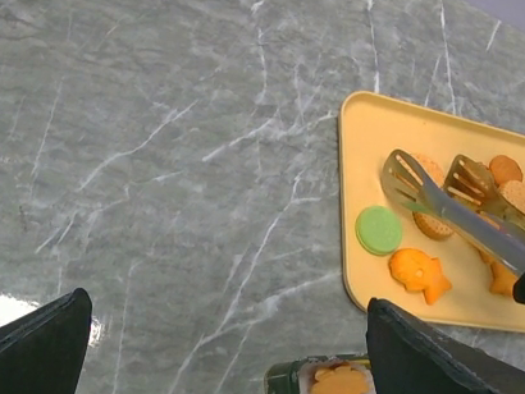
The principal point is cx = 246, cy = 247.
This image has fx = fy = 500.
Output the position of the orange cookie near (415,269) relative to the camera: x, y, z in centimeters, axes x right, y down, z forward.

(14.8, 1.9, 43.8)

